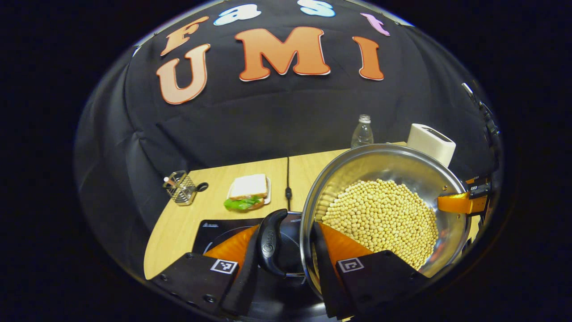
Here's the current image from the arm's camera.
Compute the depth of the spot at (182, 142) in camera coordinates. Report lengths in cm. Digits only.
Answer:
55.6
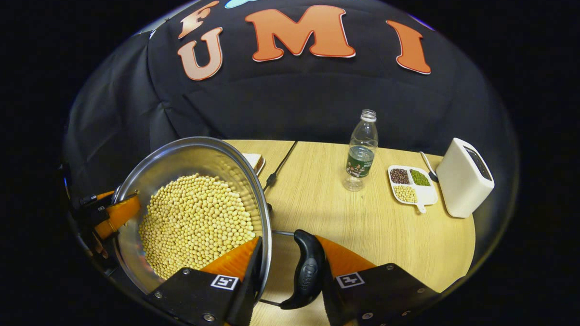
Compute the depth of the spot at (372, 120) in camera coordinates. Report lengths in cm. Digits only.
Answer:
27.0
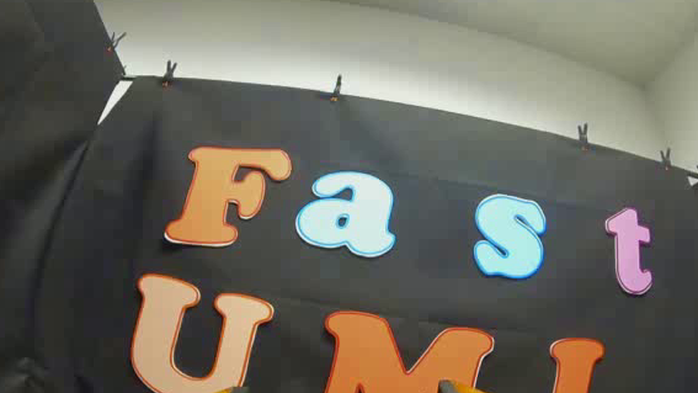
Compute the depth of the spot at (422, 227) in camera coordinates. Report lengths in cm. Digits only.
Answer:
80.3
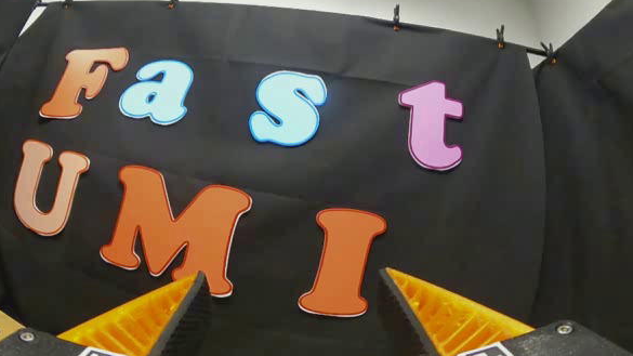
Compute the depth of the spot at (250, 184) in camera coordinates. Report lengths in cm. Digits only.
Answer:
81.3
